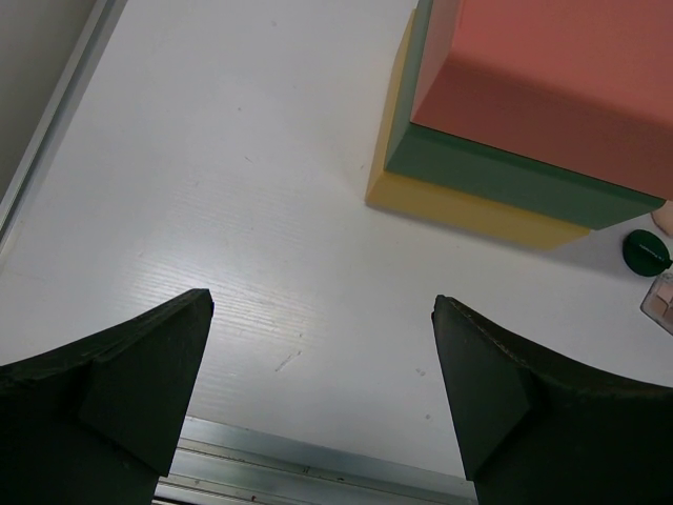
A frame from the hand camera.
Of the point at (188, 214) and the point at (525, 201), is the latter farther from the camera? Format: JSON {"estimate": false}
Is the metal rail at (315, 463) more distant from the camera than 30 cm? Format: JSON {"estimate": true}
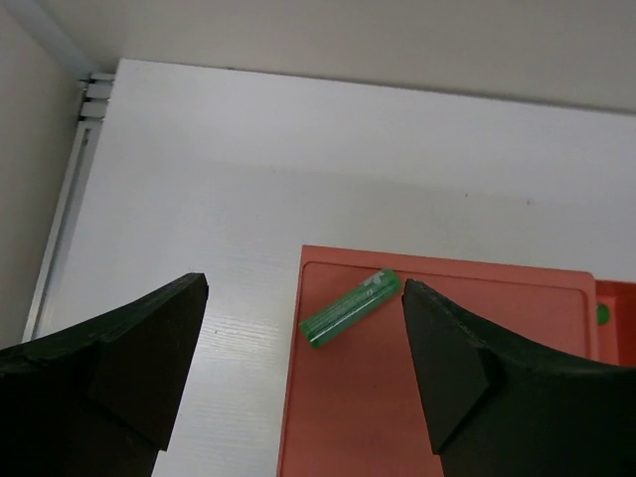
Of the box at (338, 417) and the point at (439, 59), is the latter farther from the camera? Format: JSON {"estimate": true}
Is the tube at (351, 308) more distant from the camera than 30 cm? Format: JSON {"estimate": false}
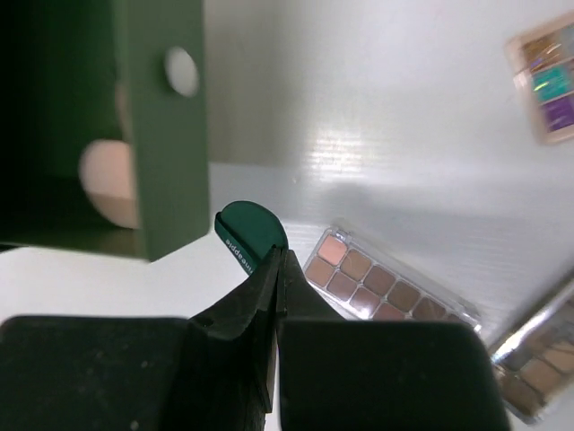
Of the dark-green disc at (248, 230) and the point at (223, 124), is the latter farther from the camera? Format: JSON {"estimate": true}
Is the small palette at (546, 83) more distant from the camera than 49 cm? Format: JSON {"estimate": false}
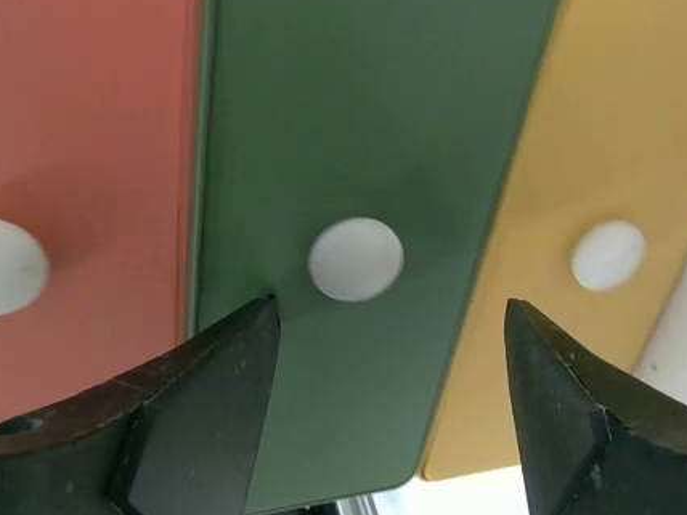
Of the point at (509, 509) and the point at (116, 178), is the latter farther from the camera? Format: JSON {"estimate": false}
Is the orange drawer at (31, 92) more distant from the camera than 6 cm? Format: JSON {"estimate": true}
